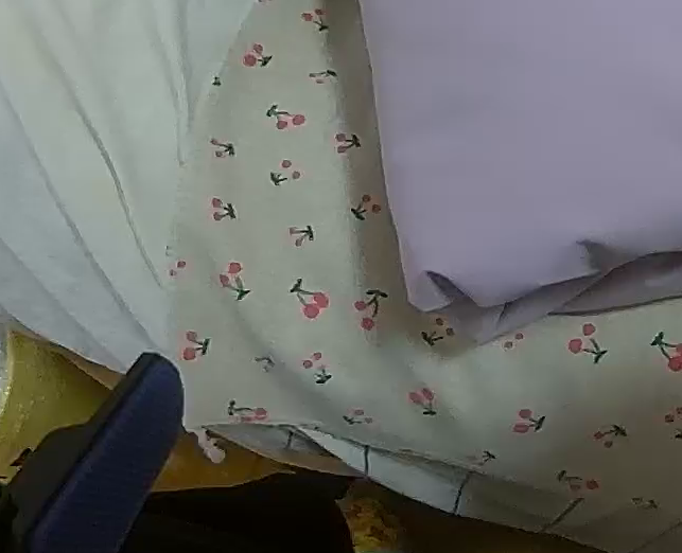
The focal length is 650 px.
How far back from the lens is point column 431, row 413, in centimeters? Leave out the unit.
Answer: 27.7
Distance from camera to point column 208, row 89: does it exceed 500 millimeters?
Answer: no
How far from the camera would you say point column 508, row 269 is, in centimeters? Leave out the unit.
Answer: 18.3
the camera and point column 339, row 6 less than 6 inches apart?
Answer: no
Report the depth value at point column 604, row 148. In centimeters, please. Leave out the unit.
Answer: 17.2
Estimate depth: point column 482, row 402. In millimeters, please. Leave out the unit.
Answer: 262
